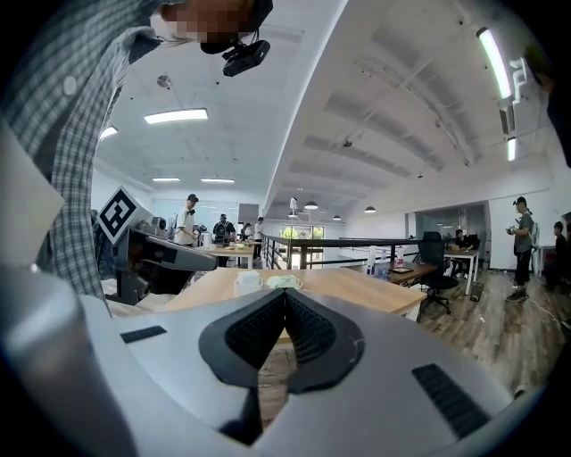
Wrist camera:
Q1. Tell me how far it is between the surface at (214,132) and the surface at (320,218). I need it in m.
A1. approx 5.41 m

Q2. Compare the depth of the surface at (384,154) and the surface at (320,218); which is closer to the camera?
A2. It's the surface at (384,154).

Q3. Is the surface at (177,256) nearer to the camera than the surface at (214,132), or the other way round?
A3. Should be the surface at (177,256).

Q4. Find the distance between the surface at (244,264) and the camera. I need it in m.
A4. I'd say 3.89 m.

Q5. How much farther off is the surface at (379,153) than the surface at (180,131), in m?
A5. It's 0.74 m farther away.

